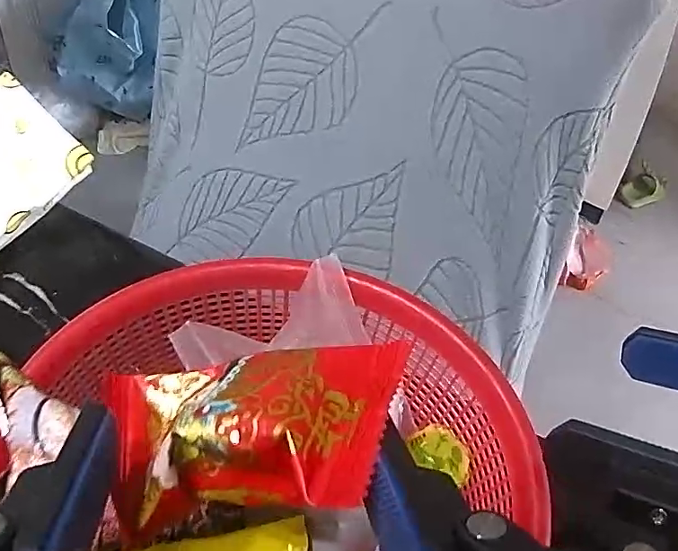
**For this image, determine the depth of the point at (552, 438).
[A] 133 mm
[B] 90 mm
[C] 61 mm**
A

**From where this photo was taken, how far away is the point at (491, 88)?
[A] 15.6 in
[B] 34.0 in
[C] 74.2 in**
A

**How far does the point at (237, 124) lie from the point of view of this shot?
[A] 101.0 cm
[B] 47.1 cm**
B

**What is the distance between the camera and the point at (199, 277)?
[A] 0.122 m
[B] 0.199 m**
B

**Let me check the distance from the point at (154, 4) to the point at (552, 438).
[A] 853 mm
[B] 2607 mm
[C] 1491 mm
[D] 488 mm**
C

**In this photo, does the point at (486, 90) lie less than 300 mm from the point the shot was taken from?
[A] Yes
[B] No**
B

